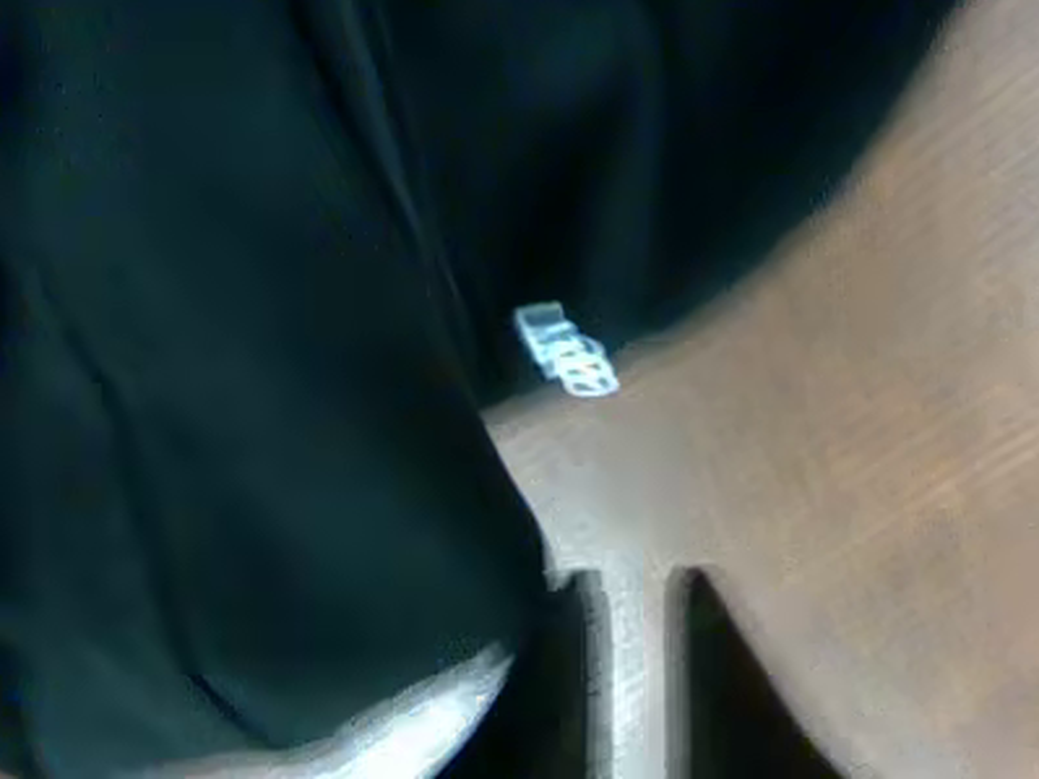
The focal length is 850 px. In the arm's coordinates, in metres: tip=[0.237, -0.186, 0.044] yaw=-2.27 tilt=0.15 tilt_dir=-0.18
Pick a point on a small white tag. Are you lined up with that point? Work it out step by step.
Small white tag: at (571, 358)
Going straight down, the gripper lands at: (666, 407)
Offset right in the image ≈ -0.014 m
Offset up in the image ≈ 0.012 m
Image right, in the arm's axes = (cos(yaw), sin(yaw)) = (cos(-2.27), sin(-2.27)) = (-0.644, -0.765)
Image up, in the arm's axes = (-sin(yaw), cos(yaw)) = (0.765, -0.644)
Move = offset right × image right + offset up × image up = -0.014 × (-0.644, -0.765) + 0.012 × (0.765, -0.644) = (0.018, 0.003) m
Target = tip + move = (0.237, -0.186) + (0.018, 0.003) = (0.255, -0.183) m
Distance to move = √(0.018² + 0.003²) = 0.018 m
Lined up (within 0.02 m)? 0.018 < 0.02, so yes
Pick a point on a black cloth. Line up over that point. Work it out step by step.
Black cloth: at (274, 102)
Going straight down, the gripper lands at: (666, 407)
Offset right in the image ≈ -0.060 m
Offset up in the image ≈ 0.051 m
Image right, in the arm's axes = (cos(yaw), sin(yaw)) = (cos(-2.27), sin(-2.27)) = (-0.644, -0.765)
Image up, in the arm's axes = (-sin(yaw), cos(yaw)) = (0.765, -0.644)
Move = offset right × image right + offset up × image up = -0.060 × (-0.644, -0.765) + 0.051 × (0.765, -0.644) = (0.078, 0.013) m
Target = tip + move = (0.237, -0.186) + (0.078, 0.013) = (0.315, -0.173) m
Distance to move = √(0.078² + 0.013²) = 0.079 m
Lined up already (within 0.02 m)? 0.079 ≥ 0.02, so no
